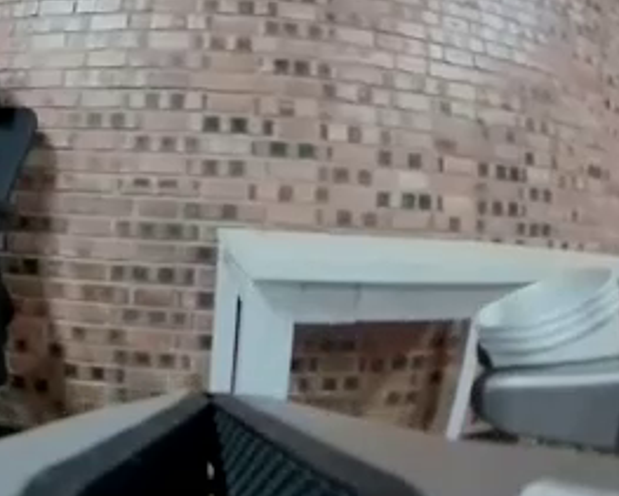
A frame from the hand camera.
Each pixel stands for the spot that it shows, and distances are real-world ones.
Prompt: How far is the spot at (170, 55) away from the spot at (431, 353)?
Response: The segment joining the spot at (170, 55) and the spot at (431, 353) has a length of 108.5 centimeters.

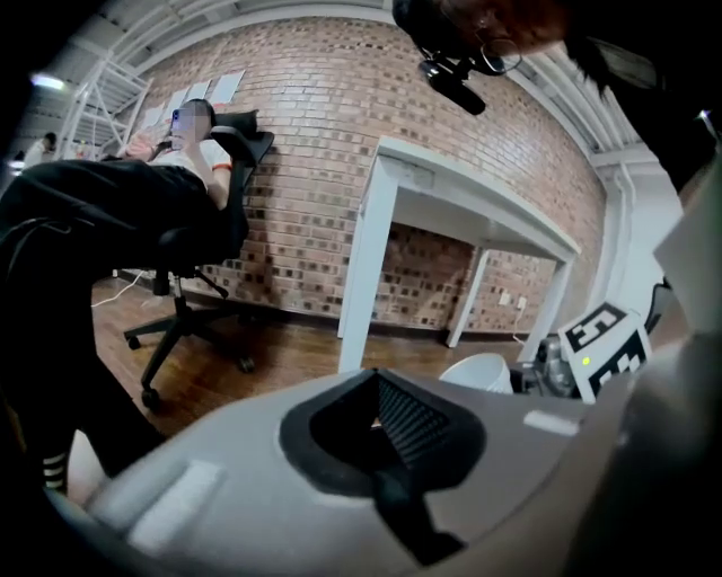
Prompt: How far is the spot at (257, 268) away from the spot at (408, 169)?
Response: The segment joining the spot at (257, 268) and the spot at (408, 169) has a length of 84.1 centimeters.

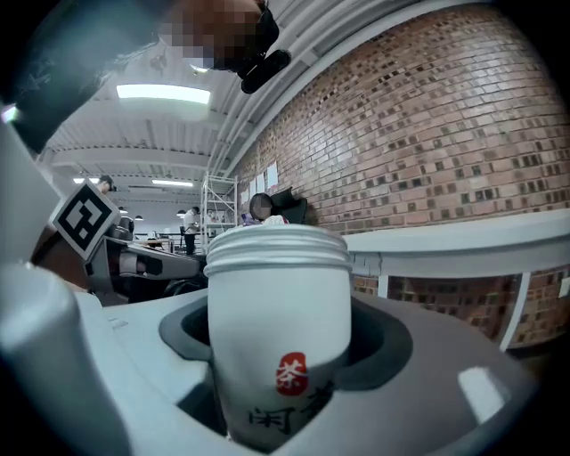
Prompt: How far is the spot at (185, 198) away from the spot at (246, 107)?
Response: The segment joining the spot at (185, 198) and the spot at (246, 107) has a length of 377.3 centimeters.

